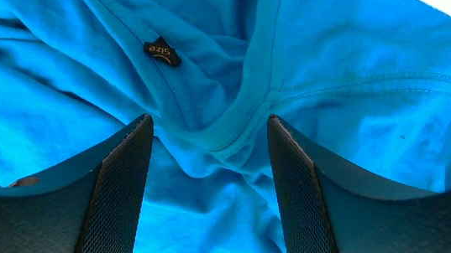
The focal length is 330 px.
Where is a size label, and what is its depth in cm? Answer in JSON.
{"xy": [161, 52], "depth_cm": 15.2}
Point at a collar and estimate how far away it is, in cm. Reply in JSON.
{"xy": [254, 83], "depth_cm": 15.4}
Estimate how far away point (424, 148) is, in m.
0.17
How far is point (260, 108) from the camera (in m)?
0.16
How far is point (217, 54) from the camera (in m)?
0.16
